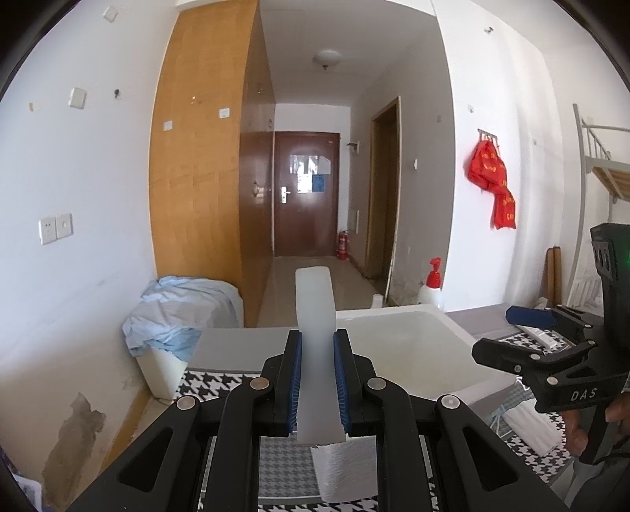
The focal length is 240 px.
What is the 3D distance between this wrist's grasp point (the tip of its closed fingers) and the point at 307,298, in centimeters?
2.3

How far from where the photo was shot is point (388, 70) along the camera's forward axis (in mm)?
1785

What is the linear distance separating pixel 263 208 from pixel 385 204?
1398 millimetres

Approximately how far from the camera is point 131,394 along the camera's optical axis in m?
0.87

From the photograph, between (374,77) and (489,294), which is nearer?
(489,294)

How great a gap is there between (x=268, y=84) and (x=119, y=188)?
209.5 cm

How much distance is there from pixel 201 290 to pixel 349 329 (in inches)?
45.35

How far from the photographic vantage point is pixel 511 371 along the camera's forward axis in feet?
0.34

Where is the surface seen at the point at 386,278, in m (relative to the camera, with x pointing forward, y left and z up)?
(2.519, -0.747, -0.048)

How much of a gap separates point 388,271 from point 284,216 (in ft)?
6.65

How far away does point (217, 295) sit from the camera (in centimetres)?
121.4

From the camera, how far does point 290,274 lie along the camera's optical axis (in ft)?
10.22

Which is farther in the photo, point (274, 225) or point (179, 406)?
point (274, 225)

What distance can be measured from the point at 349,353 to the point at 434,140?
1782 millimetres

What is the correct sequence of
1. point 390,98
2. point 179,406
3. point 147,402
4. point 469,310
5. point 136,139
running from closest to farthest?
point 179,406 < point 469,310 < point 136,139 < point 147,402 < point 390,98

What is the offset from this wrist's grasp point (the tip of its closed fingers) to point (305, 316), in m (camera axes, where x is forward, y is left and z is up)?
(0.001, 0.006, 0.012)

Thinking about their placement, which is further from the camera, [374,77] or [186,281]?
[374,77]

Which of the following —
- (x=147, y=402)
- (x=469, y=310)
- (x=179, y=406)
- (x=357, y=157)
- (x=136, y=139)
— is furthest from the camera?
(x=357, y=157)

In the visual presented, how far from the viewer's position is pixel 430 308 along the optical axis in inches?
11.57

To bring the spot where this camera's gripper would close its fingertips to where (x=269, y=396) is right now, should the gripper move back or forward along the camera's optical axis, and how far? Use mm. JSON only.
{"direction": "back", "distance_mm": 56}

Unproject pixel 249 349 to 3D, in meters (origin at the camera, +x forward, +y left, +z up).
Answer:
(0.463, 0.136, -0.153)

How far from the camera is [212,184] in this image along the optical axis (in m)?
1.19

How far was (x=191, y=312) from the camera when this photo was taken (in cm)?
103.2

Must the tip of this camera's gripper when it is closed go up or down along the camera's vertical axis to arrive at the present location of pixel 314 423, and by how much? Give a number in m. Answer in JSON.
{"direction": "down", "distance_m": 0.036}

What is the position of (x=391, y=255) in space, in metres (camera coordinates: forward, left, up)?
(2.288, -0.724, 0.179)

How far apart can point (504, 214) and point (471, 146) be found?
501 mm

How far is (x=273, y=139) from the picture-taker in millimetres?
3279
